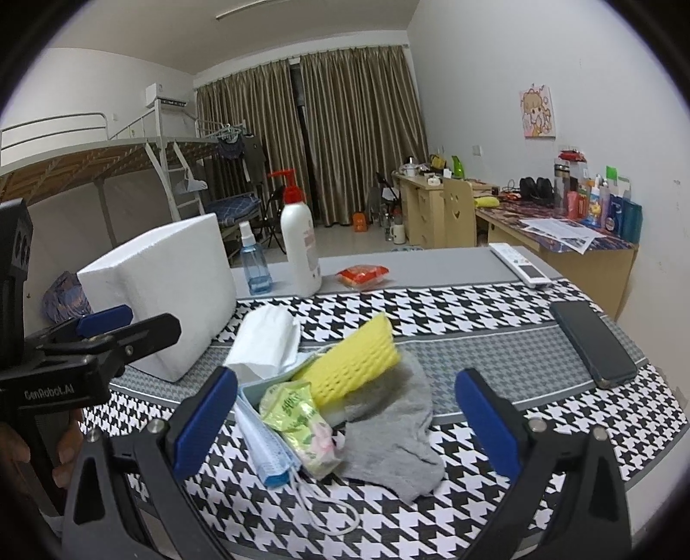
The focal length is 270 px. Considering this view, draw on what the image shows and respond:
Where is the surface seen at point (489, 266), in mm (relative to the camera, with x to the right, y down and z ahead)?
(271, -52, 443)

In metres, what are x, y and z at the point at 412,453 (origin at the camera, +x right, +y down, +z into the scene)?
(0.049, 0.118, 0.164)

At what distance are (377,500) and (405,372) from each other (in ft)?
0.350

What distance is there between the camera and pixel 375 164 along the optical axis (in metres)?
3.426

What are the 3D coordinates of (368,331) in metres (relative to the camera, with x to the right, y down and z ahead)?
(0.020, 0.031, 0.220)

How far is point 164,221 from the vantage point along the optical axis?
2655mm

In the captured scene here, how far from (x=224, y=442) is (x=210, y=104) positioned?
4.597 m

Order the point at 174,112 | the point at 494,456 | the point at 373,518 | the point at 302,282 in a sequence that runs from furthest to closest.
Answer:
the point at 174,112 → the point at 302,282 → the point at 373,518 → the point at 494,456

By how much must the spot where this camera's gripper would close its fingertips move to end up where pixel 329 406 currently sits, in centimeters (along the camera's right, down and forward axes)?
(-1.4, 5.5, 7.1)

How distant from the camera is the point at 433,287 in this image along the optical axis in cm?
39.8

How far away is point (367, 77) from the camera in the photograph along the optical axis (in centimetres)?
278.2

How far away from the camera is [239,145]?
253.6 centimetres

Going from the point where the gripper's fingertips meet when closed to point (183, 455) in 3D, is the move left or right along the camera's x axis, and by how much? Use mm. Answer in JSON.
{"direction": "left", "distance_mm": 50}

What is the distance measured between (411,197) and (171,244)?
2506 millimetres

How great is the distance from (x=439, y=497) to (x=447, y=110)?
3039mm

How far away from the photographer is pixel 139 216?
221.0 centimetres

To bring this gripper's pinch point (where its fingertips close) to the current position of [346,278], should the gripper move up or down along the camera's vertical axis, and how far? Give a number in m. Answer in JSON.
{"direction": "up", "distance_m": 0.060}

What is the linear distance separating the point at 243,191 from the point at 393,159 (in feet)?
7.489

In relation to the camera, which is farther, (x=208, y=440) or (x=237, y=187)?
(x=237, y=187)

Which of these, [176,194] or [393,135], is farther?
[393,135]

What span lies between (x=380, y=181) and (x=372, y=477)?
326.2cm

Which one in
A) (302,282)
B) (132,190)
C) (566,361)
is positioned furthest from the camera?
(132,190)

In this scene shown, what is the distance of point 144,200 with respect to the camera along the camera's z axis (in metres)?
2.264

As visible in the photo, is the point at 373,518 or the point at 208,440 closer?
the point at 208,440

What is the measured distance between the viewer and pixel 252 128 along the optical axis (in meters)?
3.165

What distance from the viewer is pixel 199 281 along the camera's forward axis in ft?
0.982

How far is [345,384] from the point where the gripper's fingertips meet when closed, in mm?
73
